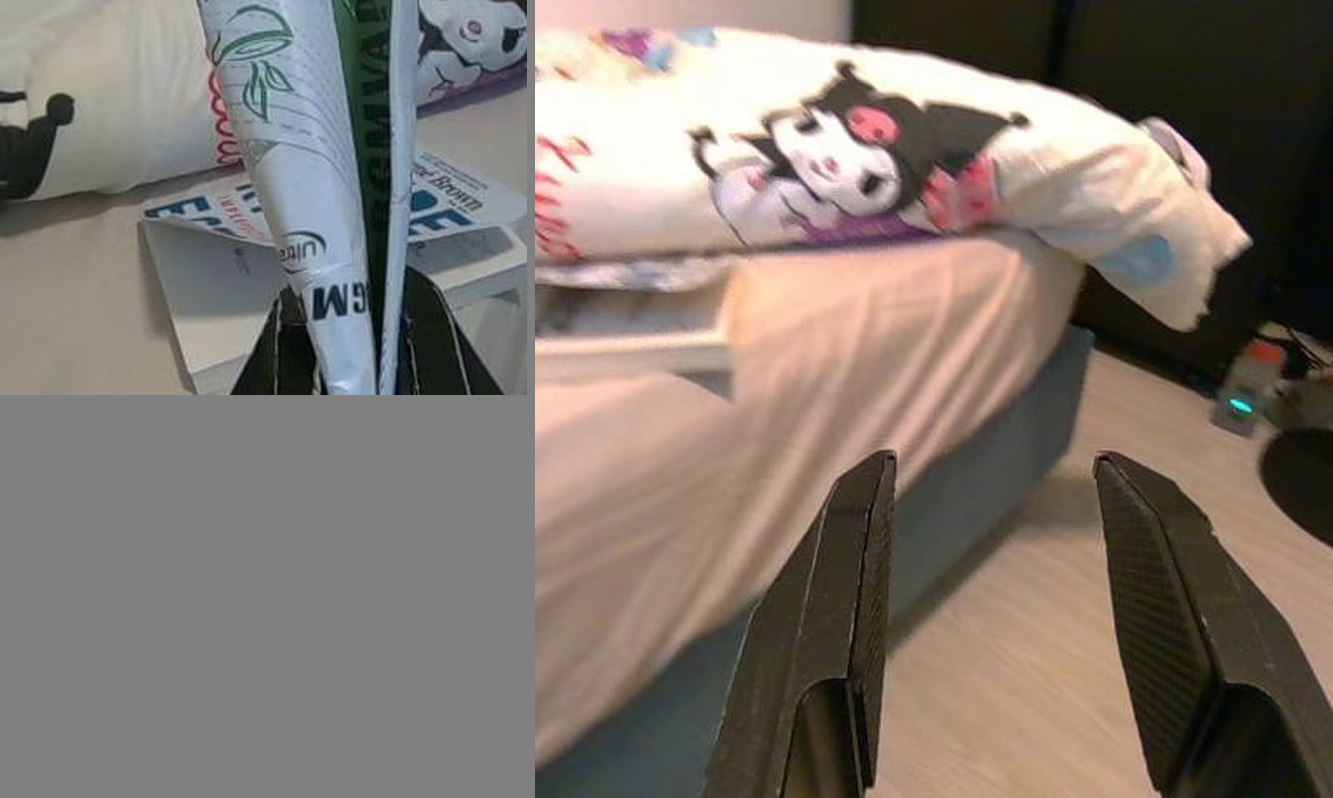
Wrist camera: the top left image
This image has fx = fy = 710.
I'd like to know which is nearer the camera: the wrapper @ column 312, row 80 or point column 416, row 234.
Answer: wrapper @ column 312, row 80
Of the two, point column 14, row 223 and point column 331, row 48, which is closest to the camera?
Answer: point column 331, row 48
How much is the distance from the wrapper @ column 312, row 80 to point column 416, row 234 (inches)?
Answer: 12.0
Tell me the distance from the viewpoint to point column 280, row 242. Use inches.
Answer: 2.9
